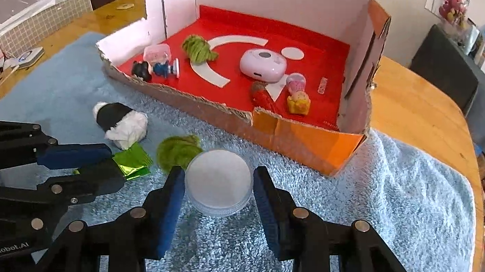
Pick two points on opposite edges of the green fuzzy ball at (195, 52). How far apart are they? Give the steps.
True span ≈ 3.0 cm
Edges: (188, 59), (208, 42)
Span in the image = √((208 − 188)² + (59 − 42)²) = 26 px
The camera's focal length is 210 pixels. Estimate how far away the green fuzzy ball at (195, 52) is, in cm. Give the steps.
Distance = focal length × true span ÷ span in the image = 210 × 3.0 ÷ 26 = 24.2 cm
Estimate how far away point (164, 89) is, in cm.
14.9
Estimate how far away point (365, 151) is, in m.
0.15
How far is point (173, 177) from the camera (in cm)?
10.3
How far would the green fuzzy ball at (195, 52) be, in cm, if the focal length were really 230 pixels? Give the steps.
Distance = focal length × true span ÷ span in the image = 230 × 3.0 ÷ 26 = 26.5 cm
